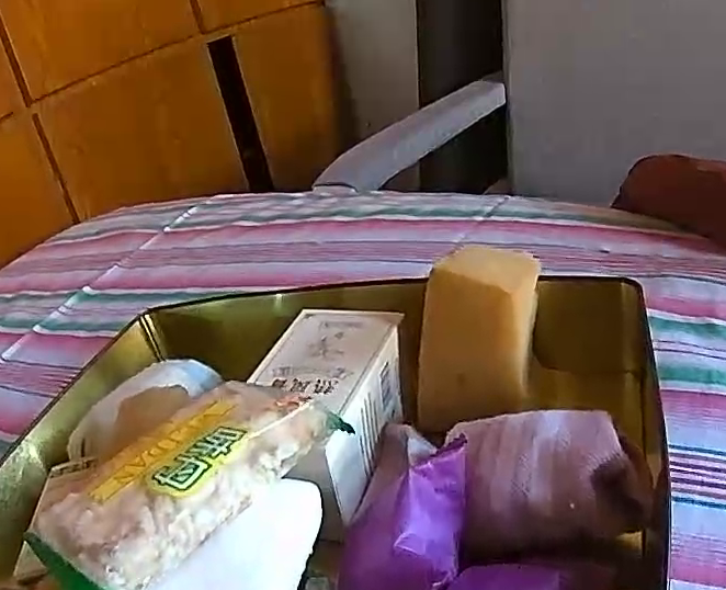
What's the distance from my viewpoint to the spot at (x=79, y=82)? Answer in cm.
~95 cm
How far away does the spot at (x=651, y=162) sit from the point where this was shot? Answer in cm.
~46 cm
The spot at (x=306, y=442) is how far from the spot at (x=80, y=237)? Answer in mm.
~618 mm
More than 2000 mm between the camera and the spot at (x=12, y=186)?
no
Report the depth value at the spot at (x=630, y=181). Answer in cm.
~49 cm
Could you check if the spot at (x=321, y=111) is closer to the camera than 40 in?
no
